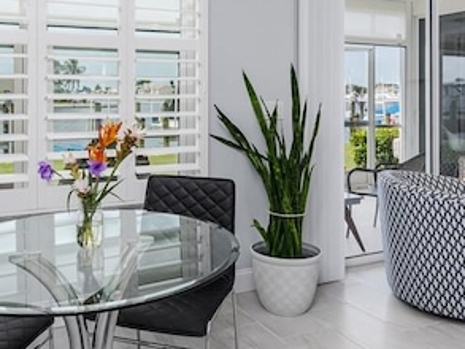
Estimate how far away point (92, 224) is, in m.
1.900
